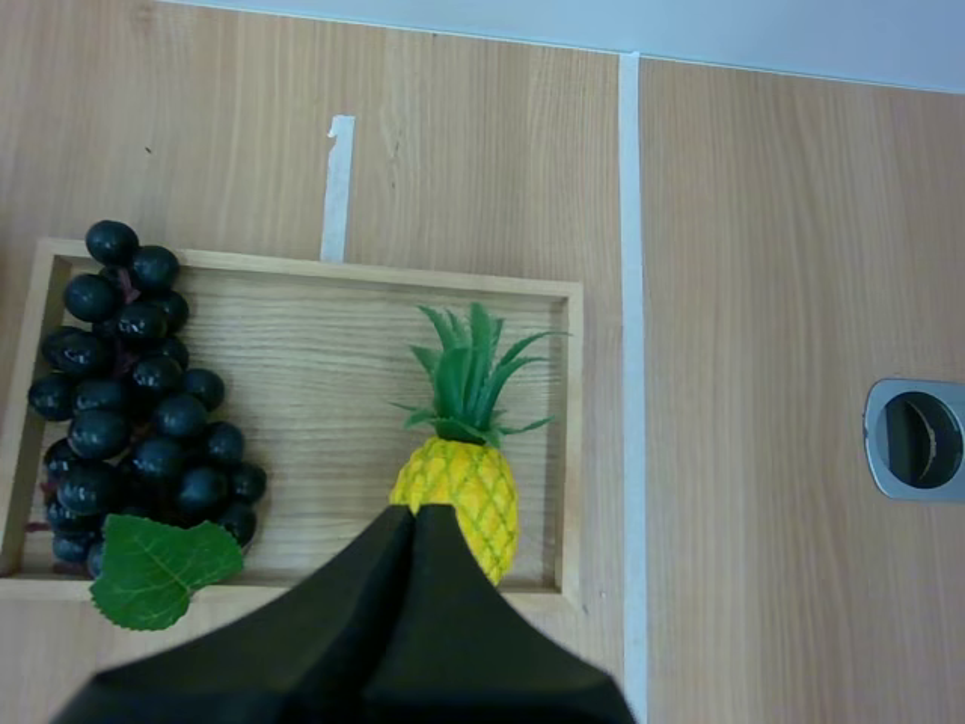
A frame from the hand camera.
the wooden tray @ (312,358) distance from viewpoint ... 29.2 cm
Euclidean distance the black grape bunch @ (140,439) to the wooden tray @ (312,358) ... 8.4 cm
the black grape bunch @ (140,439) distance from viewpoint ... 24.0 cm
